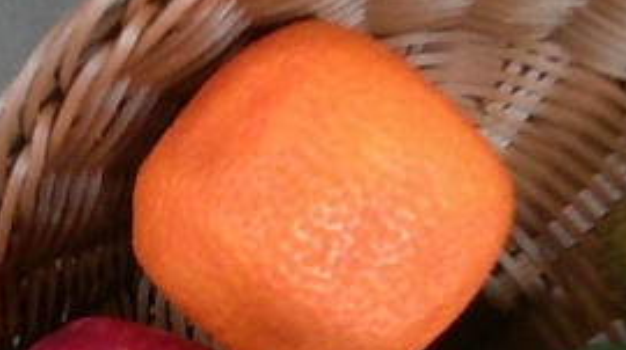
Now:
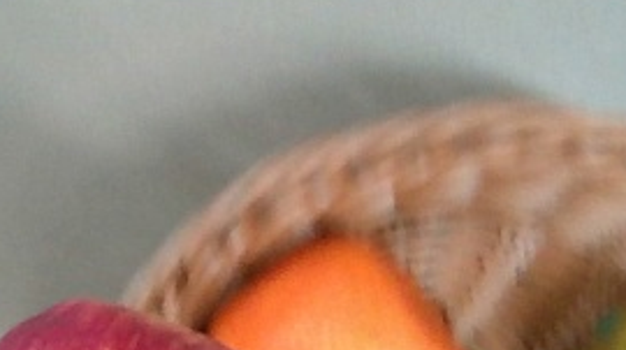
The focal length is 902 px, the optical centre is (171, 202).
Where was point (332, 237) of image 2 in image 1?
[270, 36]
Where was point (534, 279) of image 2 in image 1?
[551, 120]
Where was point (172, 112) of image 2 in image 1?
out of view
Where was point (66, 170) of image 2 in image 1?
out of view
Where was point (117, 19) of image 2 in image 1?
out of view
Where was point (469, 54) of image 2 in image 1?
out of view
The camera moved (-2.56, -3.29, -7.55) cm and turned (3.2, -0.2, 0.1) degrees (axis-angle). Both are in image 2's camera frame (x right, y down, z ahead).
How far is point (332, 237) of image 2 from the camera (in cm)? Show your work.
Same point in image 1: (270, 36)
Lens distortion: small
Corrected for the turn = (270, 36) rotated by (-3.2, 0.2, -0.1) degrees = (272, 87)
Shift in y = 87 - 237 = -150 px
Pixels from centre = 87 - 202 = -115 px
Depth = (focal length × move down - pixels from centre × move ahead) / shift = (902 × (-3.29) - (-115) × (-7.55)) / (-150) = (-2967.58 - 868.25) / (-150) = -3835.83 / (-150) = 25.6 cm
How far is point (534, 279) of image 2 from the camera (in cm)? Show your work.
Same point in image 1: (551, 120)
Lens distortion: small
Corrected for the turn = (551, 120) rotated by (-3.2, 0.2, -0.1) degrees = (553, 170)
Shift in y = 170 - 279 = -109 px
Pixels from centre = 170 - 202 = -32 px
Depth = (focal length × move down - pixels from centre × move ahead) / shift = (902 × (-3.29) - (-32) × (-7.55)) / (-109) = (-2967.58 - 241.6) / (-109) = -3209.18 / (-109) = 29.4 cm
